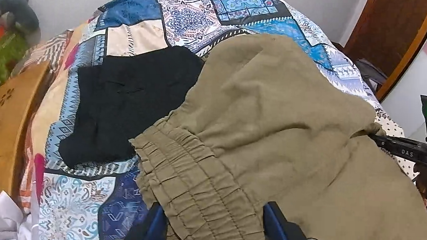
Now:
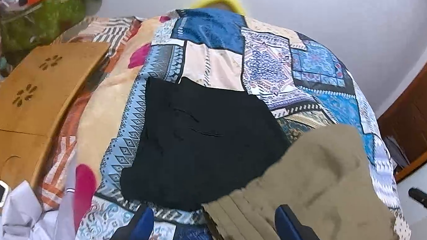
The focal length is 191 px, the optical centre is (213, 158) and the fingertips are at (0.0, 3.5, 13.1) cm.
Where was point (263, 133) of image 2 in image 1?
[187, 71]
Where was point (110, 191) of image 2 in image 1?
[55, 164]
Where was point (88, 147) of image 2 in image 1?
[38, 140]
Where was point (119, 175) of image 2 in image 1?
[59, 148]
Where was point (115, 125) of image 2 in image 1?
[57, 115]
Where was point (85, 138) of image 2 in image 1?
[35, 135]
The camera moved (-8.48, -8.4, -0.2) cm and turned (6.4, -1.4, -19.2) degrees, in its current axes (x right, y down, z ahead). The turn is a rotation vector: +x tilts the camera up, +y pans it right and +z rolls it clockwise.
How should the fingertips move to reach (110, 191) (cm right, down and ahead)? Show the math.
Same point in image 1: (55, 164)
Lens distortion: too large to triangulate
Depth ≈ 21.3 cm
Right of the camera ≈ -13.0 cm
Down from the camera ≈ 4.2 cm
Offset = (right, down, depth) − fingertips = (-13.0, 4.2, 21.3) − (0.0, 3.5, 13.1) = (-13.0, 0.7, 8.2) cm
Would closing now pinch that exact spot? no
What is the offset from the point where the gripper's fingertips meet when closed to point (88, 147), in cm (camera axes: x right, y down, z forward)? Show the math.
Same point in image 1: (38, 140)
Lens distortion: too large to triangulate
Depth ≈ 23.3 cm
Right of the camera ≈ -18.2 cm
Down from the camera ≈ -1.6 cm
Offset = (right, down, depth) − fingertips = (-18.2, -1.6, 23.3) − (0.0, 3.5, 13.1) = (-18.2, -5.1, 10.2) cm
Would closing now pinch that exact spot? no
